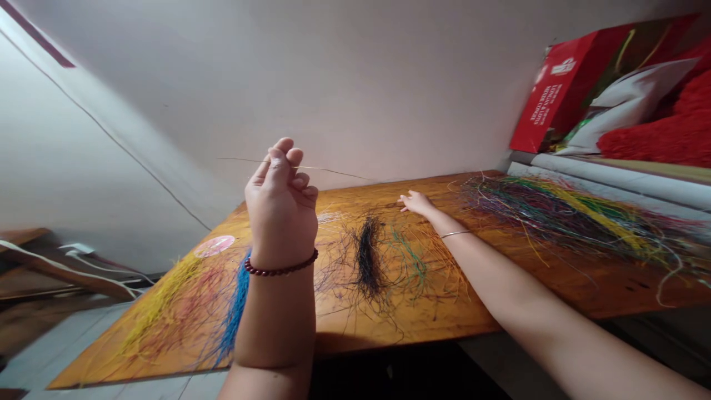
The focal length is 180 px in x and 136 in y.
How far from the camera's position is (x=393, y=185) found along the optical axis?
793mm

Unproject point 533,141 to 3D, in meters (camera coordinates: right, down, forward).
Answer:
(0.655, -0.303, 0.664)

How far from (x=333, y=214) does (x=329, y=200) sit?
14.1 cm

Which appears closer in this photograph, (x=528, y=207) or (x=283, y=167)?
(x=283, y=167)

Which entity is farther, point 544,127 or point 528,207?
point 544,127

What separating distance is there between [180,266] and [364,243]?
0.494 m

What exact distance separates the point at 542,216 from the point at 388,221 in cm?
37.1

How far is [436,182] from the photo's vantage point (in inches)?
30.25

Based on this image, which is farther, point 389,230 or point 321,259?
point 389,230

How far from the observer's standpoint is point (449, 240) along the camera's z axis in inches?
13.87

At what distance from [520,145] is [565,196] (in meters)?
0.410

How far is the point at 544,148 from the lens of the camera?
25.39 inches

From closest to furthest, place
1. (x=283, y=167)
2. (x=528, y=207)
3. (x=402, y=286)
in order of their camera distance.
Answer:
1. (x=283, y=167)
2. (x=402, y=286)
3. (x=528, y=207)

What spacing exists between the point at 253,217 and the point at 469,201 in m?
0.650

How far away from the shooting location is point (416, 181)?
31.78 inches

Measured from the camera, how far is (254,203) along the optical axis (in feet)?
0.526

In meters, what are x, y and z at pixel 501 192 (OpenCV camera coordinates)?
(0.427, -0.041, 0.533)

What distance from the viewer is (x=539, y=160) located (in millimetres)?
653

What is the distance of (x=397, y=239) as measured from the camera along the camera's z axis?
0.478m

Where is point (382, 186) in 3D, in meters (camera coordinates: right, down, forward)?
(0.098, -0.094, 0.794)

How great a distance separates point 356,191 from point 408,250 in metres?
0.441

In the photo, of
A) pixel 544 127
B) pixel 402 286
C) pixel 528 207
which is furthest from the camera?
pixel 544 127

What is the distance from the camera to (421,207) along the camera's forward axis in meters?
0.420
